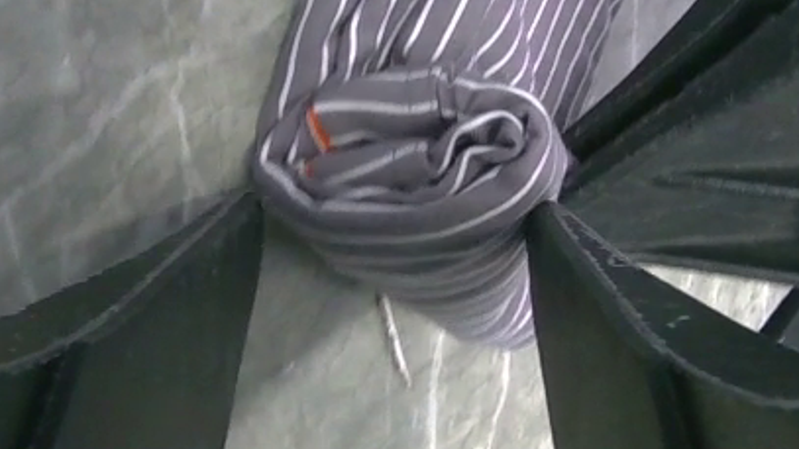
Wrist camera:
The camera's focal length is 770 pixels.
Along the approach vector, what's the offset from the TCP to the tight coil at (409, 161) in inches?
Approx. 0.3 inches.
